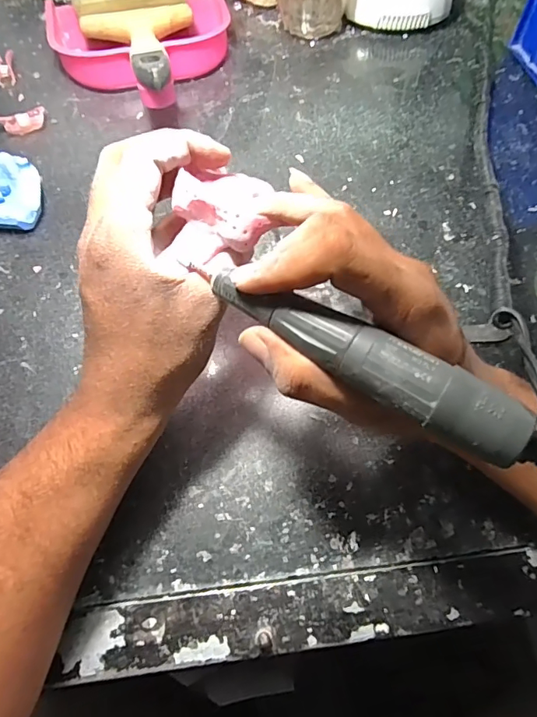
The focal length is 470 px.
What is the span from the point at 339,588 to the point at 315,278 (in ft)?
0.566

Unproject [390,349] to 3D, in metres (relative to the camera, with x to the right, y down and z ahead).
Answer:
(0.049, -0.004, 0.185)

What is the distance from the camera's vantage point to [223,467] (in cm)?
28.2

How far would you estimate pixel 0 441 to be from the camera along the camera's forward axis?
0.286 meters

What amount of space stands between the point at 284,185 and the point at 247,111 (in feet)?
0.283

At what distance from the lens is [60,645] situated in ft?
0.807

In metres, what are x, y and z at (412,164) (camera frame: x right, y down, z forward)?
(0.119, -0.161, 0.378)

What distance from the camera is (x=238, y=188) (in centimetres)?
24.1

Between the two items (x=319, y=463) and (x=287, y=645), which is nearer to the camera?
(x=287, y=645)

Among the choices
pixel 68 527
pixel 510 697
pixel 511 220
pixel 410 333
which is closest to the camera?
pixel 410 333

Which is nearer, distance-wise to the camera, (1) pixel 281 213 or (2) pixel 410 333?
(2) pixel 410 333

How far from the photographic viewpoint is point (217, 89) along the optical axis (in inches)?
16.25

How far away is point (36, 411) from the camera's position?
0.970 feet

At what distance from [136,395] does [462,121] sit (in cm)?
36.6

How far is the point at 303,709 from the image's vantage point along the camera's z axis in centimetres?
52.2

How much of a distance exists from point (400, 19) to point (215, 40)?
17.7 centimetres

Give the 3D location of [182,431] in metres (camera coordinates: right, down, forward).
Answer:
(-0.051, 0.043, 0.289)

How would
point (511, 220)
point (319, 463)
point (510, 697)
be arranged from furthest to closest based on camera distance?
1. point (510, 697)
2. point (511, 220)
3. point (319, 463)

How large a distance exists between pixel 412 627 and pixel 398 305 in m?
0.175

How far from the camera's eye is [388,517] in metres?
0.269

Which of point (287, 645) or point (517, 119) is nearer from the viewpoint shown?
point (287, 645)

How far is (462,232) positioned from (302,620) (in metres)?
0.283

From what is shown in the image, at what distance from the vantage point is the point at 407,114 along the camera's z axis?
403 millimetres
